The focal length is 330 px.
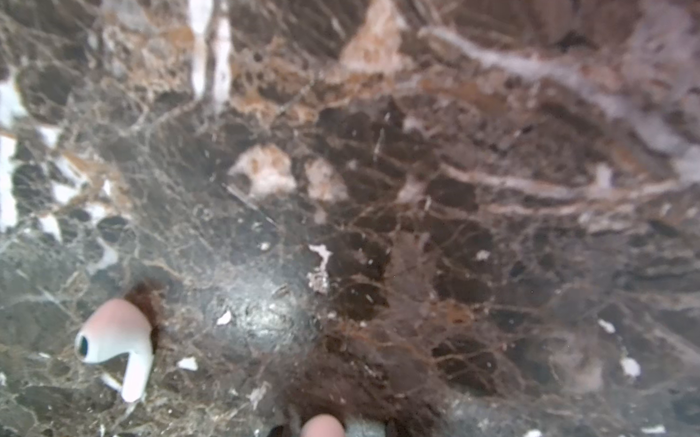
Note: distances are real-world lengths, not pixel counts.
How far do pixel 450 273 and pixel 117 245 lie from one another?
3.51 inches

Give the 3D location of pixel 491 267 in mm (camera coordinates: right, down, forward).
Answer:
(33, 11, 78)

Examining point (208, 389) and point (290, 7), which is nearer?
point (290, 7)

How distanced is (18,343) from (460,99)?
0.15m

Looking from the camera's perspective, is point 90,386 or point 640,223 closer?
point 640,223

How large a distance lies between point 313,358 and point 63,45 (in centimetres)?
9.4

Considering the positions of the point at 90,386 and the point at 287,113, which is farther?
the point at 90,386

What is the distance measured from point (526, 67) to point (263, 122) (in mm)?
56

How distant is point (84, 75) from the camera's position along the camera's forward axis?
7.8 centimetres

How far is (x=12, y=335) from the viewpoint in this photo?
0.10 meters

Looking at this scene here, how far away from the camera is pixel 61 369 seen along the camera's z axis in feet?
0.32

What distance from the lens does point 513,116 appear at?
2.84 inches

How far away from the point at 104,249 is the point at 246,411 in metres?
0.06

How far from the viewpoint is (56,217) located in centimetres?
8.6

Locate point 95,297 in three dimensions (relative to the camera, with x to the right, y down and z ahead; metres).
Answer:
(-0.075, 0.022, 0.090)

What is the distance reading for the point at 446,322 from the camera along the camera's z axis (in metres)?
0.08

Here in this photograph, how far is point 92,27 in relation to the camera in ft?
0.25

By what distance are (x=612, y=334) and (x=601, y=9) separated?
6.6cm

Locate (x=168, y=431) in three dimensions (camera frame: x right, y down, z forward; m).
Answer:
(-0.060, 0.066, 0.098)

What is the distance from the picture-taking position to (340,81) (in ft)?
0.24

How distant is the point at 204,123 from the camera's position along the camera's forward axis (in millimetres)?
78
